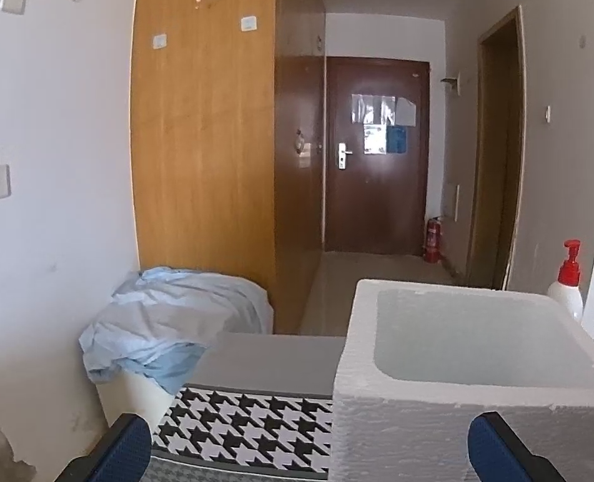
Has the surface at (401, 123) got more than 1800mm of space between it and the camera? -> Yes.
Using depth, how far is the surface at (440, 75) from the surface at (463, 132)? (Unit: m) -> Around 0.906m, point to point.
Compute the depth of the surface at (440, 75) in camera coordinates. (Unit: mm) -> The surface at (440, 75) sits about 3484mm away.
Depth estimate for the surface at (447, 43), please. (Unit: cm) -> Approximately 331.7cm.
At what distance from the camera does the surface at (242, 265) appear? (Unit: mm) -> About 1493mm.
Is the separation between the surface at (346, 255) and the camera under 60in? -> No.
